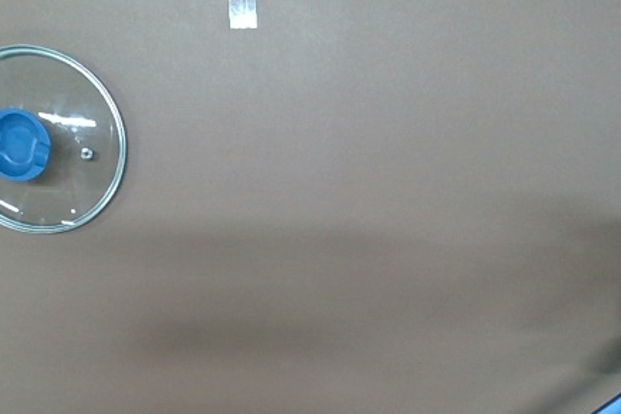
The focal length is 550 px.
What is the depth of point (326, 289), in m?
0.57
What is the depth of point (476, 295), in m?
0.58
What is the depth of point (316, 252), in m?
0.56
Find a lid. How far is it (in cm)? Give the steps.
Pixel: (33, 138)
Edge pixels: (33, 46), (33, 232)
Span in the image = 232 − 46 = 186 px
Physical span ≈ 17.3 cm
Depth = focal length × physical span ÷ span in the image = 550 × 17.3 ÷ 186 = 51.2 cm
